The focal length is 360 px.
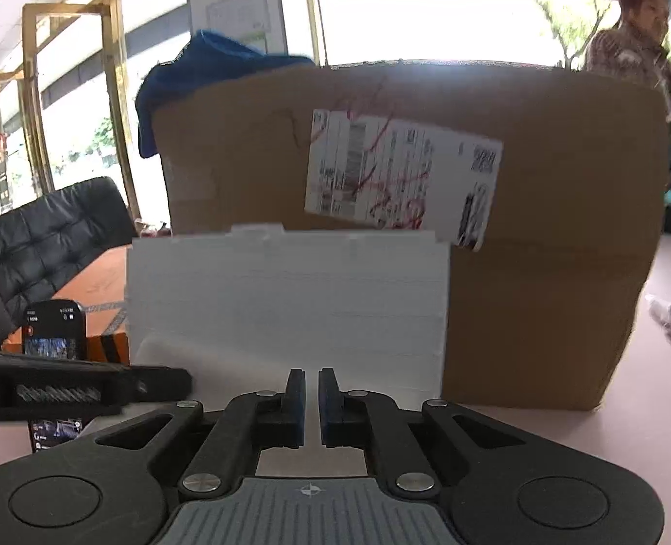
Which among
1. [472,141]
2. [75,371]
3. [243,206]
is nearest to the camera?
[75,371]

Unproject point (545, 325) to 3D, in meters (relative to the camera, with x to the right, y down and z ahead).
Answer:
(0.163, 0.038, 0.244)

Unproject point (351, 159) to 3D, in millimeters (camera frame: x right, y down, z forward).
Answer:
(12, -78, 241)

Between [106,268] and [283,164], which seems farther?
[106,268]

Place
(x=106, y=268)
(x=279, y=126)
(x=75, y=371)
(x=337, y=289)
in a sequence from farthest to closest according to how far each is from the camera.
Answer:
(x=106, y=268), (x=279, y=126), (x=337, y=289), (x=75, y=371)

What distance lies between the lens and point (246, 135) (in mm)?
257

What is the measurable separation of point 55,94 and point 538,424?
4.058 m

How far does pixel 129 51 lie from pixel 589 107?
3.248m

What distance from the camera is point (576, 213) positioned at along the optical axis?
0.668 feet

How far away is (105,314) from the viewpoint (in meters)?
0.300

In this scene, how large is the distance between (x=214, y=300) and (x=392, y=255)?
0.344 ft

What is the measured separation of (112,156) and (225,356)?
2.942 metres

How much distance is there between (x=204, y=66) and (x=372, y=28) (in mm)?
2728

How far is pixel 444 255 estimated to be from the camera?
171 mm

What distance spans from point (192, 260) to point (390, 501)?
0.189 m

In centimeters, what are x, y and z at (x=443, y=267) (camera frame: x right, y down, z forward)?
(5.2, -0.3, 17.1)

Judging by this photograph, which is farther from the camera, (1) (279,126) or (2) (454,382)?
(2) (454,382)

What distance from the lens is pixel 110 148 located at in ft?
7.783

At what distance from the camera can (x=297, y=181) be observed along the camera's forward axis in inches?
10.20

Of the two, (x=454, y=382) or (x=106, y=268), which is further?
(x=106, y=268)

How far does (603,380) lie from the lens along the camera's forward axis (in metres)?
0.247

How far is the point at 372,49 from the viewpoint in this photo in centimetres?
239.4

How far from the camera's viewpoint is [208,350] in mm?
199
